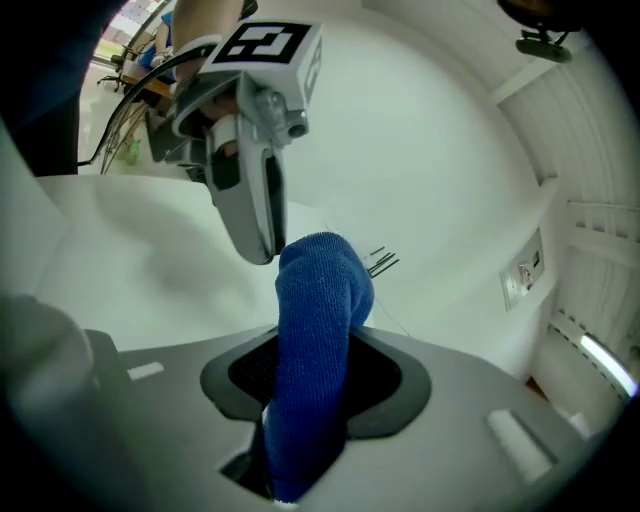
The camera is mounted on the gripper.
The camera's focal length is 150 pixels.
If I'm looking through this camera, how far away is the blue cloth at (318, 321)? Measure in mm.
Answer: 81
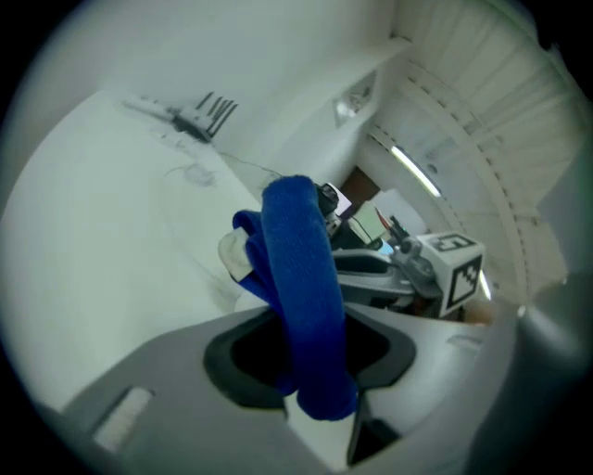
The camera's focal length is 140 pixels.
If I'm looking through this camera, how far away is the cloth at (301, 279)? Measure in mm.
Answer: 78
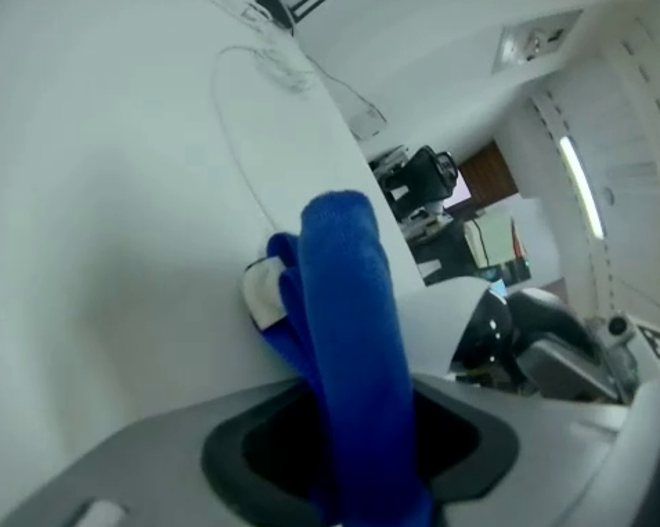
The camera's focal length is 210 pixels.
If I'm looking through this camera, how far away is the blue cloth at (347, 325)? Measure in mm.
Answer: 78
